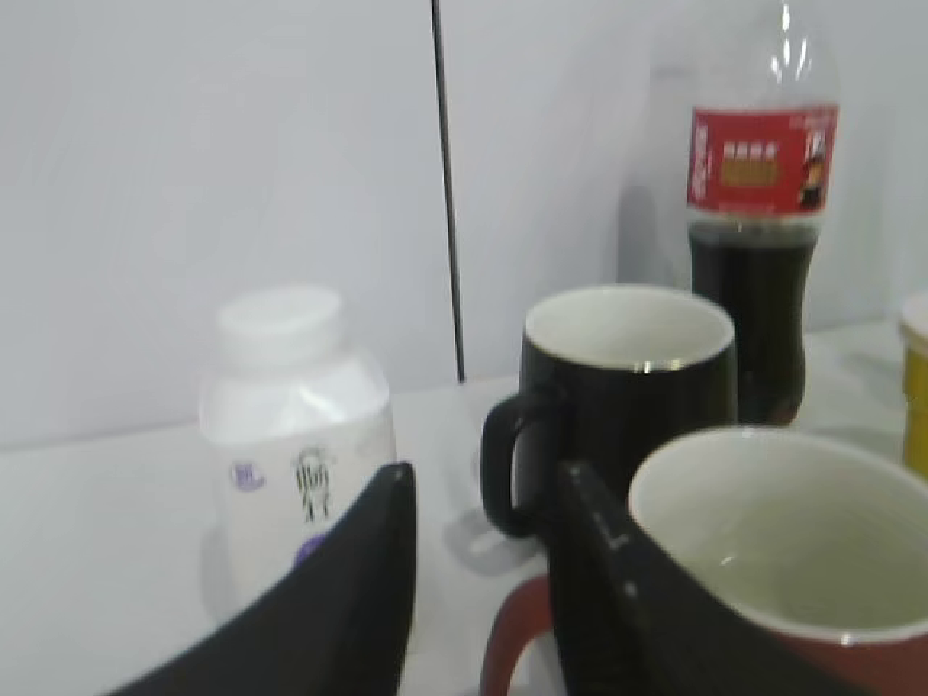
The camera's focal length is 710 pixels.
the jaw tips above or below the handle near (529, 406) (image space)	below
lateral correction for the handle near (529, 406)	right
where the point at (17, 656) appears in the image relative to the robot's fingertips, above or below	below
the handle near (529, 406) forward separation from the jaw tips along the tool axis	5in
